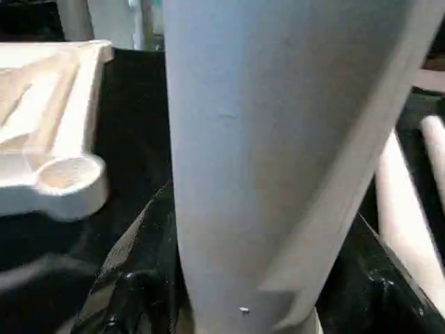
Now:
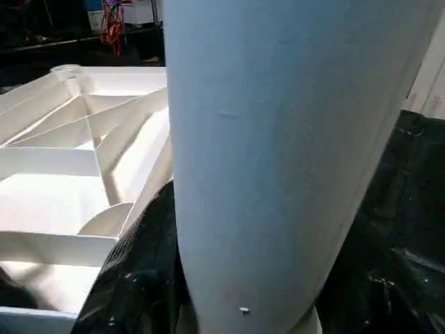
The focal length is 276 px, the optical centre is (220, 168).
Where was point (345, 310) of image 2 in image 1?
on the gripper
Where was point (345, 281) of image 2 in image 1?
on the gripper
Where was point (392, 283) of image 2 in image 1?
on the gripper
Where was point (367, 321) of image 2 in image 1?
on the gripper
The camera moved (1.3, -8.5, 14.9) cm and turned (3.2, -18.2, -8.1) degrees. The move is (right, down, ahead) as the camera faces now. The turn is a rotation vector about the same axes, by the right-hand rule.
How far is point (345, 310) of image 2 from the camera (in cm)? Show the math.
Match in image 1: it moves with the camera, so can't triangulate
Depth by eye ~ 6.8 cm
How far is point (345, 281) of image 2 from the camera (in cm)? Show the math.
Match in image 1: it moves with the camera, so can't triangulate
Depth by eye ~ 6.7 cm
